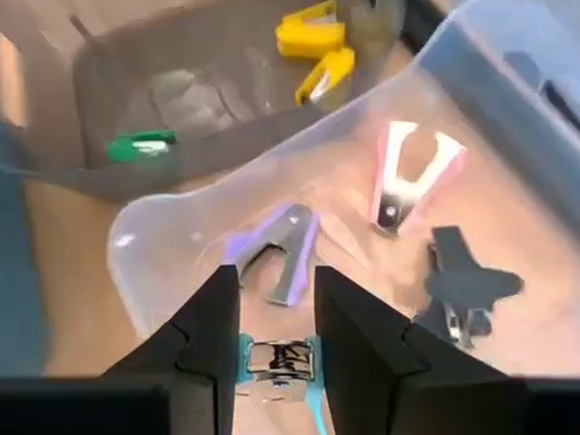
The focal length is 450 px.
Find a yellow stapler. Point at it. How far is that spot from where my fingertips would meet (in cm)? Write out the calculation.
Where the fingertips would meet: pixel (279, 286), depth ≈ 10.9 cm
Yellow stapler: pixel (310, 32), depth ≈ 26.0 cm
Forward = object depth − fingertip depth = 26.0 − 10.9 = 15.1 cm
Right of the fingertips ≈ 3.3 cm
Down from the fingertips ≈ -12.2 cm
Distance = √(forward² + right² + down²) = √(15.1² + 3.3² + (-12.2)²) = 19.7 cm
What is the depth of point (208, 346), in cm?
6.7
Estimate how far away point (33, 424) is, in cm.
3.4
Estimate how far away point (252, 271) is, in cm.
24.6
